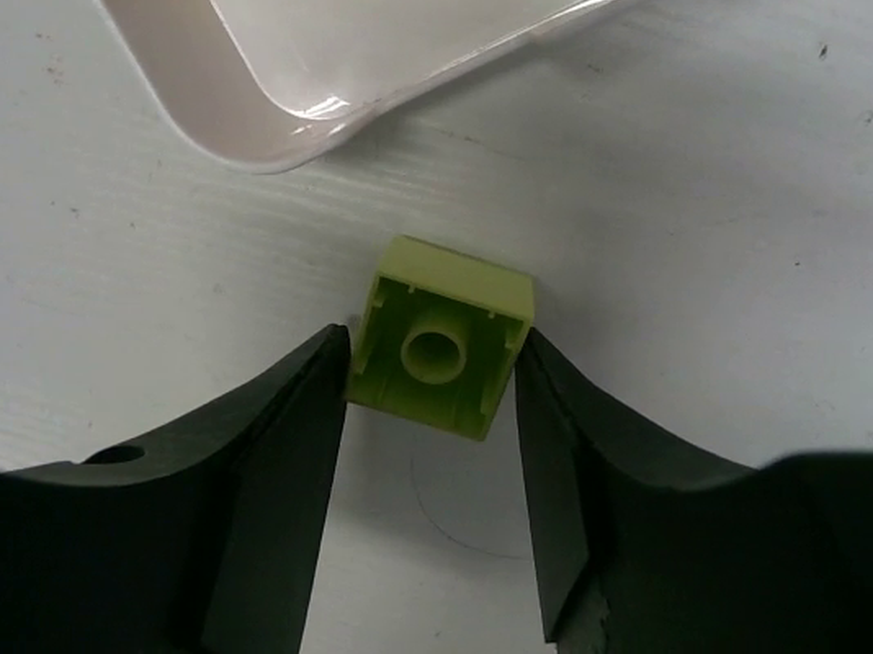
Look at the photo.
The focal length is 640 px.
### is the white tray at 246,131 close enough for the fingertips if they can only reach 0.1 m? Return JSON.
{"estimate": true}

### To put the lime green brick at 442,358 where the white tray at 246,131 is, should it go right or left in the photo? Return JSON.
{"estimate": "left"}

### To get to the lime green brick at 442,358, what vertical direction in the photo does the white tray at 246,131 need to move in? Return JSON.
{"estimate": "down"}

